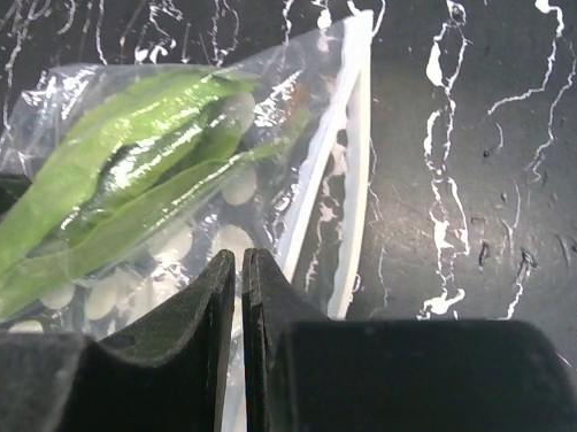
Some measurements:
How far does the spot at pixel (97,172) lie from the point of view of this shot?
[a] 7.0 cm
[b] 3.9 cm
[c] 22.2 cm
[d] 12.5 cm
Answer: [c] 22.2 cm
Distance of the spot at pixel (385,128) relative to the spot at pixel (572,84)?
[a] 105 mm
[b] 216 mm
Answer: [a] 105 mm
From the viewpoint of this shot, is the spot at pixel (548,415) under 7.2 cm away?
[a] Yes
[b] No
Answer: [a] Yes
